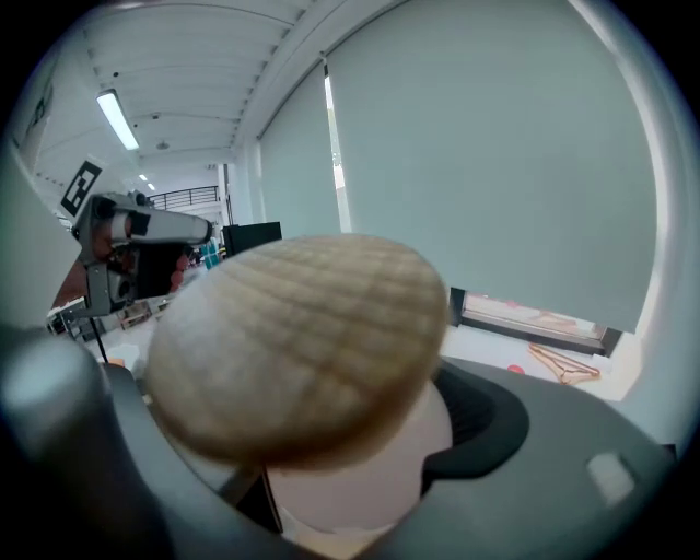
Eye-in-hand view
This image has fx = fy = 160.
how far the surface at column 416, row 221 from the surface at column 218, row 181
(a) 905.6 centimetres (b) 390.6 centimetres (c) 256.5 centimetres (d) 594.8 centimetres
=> (a) 905.6 centimetres
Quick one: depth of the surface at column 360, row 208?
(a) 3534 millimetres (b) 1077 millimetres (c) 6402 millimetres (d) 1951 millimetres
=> (b) 1077 millimetres
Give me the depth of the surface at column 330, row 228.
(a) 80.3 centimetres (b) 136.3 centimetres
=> (b) 136.3 centimetres
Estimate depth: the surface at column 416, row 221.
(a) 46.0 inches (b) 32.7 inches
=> (b) 32.7 inches
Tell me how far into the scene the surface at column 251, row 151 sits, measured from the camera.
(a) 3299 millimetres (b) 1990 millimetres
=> (b) 1990 millimetres
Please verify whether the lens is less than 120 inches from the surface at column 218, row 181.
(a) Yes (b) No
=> (b) No
